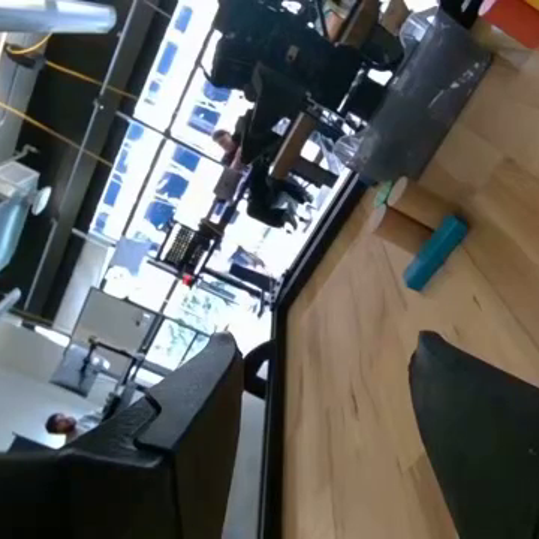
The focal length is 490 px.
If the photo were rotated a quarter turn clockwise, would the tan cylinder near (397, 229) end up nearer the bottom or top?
Bottom

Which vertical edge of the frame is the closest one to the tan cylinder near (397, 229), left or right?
Right

